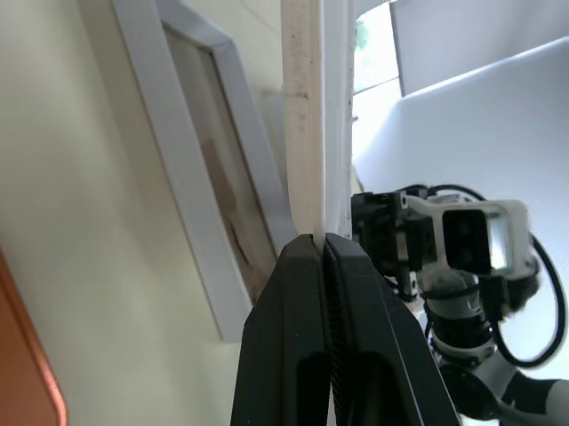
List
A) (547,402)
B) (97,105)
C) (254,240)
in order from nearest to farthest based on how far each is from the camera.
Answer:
(97,105)
(254,240)
(547,402)

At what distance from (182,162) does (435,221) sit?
0.166 m

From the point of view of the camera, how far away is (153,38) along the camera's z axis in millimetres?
165

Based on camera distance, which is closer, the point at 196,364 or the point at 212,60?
the point at 196,364

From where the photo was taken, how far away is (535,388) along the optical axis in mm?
320

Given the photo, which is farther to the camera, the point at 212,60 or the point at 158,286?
the point at 212,60

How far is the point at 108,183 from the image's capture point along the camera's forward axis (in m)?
0.135

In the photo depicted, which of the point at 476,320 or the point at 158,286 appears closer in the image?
the point at 158,286

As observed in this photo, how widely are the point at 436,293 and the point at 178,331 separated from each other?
0.810 ft

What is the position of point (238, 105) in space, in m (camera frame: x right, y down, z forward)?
(-0.033, -0.078, 0.248)

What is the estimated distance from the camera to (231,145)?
23.2 centimetres

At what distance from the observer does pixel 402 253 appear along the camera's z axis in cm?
24.0

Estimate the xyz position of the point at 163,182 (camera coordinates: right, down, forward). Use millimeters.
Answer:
(-56, -15, 161)

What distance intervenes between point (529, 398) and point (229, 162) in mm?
339

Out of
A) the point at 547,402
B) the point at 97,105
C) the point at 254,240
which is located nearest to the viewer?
the point at 97,105

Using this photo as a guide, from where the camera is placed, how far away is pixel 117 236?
132 millimetres

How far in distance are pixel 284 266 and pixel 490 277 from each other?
0.611 feet

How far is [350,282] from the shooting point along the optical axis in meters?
0.071

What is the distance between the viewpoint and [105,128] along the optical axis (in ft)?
0.460

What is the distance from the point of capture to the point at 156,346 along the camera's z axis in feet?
0.434

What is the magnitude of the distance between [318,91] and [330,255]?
0.039m

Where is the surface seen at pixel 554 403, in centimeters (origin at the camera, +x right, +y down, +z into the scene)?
(23.7, 16.7, 30.4)
